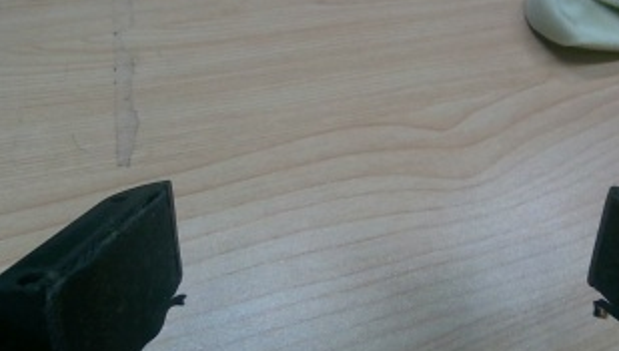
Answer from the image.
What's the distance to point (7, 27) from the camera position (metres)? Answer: 0.229 m
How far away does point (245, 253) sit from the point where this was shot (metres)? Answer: 0.135 m
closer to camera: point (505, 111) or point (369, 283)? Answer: point (369, 283)
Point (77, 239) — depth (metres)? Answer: 0.069 m
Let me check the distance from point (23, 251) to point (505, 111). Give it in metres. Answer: 0.178 m
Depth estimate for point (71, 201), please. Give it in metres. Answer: 0.152 m
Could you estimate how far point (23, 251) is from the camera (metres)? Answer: 0.140 m
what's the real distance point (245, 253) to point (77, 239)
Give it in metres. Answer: 0.069 m
